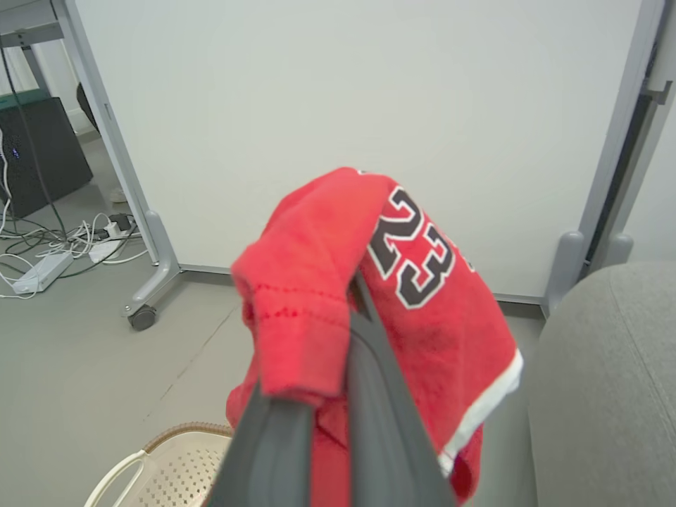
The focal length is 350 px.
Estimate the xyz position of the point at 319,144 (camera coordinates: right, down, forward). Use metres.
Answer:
(-0.037, -0.213, 0.667)

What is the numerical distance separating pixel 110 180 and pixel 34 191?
0.378 m

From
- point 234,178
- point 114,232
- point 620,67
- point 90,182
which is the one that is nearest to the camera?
point 620,67

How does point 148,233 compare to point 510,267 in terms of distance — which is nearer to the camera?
point 510,267

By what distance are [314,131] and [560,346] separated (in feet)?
1.728

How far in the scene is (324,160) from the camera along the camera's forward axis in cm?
68.4

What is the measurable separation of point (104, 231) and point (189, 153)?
2.515ft

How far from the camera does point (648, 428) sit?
24.7 cm

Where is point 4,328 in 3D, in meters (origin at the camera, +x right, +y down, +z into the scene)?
(-0.924, 0.208, 0.904)

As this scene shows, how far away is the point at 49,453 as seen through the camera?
1.970 feet

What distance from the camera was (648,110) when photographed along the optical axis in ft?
1.658

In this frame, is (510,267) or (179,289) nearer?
(510,267)

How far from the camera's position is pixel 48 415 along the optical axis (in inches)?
26.32

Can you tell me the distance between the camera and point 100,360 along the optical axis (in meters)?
0.785

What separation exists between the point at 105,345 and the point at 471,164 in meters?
0.920

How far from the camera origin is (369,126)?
62.6cm

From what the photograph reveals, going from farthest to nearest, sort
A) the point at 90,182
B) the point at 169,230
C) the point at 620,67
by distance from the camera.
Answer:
the point at 90,182
the point at 169,230
the point at 620,67

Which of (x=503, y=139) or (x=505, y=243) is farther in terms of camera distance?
(x=505, y=243)

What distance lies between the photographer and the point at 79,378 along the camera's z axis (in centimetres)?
74.1

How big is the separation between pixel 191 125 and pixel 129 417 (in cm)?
60.0

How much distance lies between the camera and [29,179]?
1592 millimetres

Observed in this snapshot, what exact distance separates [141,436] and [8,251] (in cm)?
122.0

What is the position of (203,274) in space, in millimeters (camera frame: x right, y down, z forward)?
(-411, 63, 1046)
